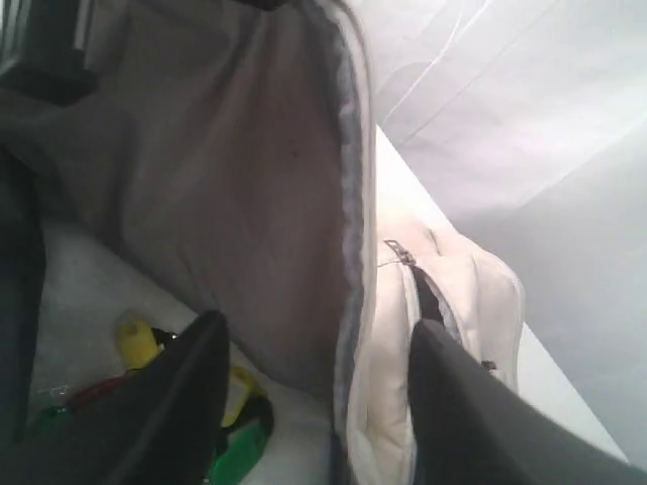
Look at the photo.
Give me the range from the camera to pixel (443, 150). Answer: 70.7 centimetres.
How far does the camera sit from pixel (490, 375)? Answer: 9.0 centimetres or so.
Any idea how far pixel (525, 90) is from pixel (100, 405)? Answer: The distance is about 62.4 centimetres.
